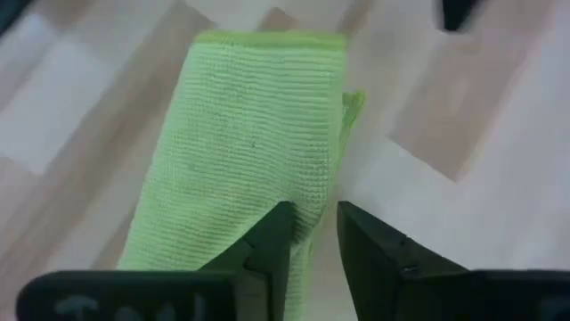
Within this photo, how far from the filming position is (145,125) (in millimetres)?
145

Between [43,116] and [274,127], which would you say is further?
[43,116]

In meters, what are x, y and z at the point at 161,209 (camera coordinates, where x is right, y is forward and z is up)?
(-0.051, 0.119, -0.020)

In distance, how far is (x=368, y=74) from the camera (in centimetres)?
15.9

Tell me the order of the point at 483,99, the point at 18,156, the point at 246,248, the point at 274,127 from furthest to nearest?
the point at 483,99, the point at 18,156, the point at 274,127, the point at 246,248

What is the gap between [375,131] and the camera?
0.156 m

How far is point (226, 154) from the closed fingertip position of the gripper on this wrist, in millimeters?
41

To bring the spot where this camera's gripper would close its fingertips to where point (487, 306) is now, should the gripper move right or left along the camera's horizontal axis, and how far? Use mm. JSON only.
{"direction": "right", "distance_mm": 16}

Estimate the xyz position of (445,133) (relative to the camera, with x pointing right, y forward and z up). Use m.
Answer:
(0.088, 0.160, 0.016)

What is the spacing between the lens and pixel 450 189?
15.7 centimetres

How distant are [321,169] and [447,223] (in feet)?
0.305

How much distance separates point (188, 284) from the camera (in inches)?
1.38

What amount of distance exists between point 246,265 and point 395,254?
34mm

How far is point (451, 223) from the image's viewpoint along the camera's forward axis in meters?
0.155

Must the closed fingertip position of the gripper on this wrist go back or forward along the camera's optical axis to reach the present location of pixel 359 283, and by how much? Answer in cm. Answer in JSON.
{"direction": "back", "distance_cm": 2.6}

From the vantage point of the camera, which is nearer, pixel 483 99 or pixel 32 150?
pixel 32 150

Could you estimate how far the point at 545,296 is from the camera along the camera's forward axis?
0.117ft

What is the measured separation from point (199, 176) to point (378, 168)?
0.091m

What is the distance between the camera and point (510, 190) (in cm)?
16.0

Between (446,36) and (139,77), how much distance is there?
171 mm

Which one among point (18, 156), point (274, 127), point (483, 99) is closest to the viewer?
point (274, 127)

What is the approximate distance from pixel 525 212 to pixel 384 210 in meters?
0.082

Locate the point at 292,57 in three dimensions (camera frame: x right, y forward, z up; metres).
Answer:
(0.002, 0.111, 0.040)

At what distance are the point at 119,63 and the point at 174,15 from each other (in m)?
0.038

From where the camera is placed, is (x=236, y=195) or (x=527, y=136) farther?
(x=527, y=136)

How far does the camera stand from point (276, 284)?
0.207ft

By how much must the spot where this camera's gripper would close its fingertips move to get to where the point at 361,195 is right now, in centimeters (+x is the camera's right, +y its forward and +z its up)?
(2.9, 4.3, 0.1)
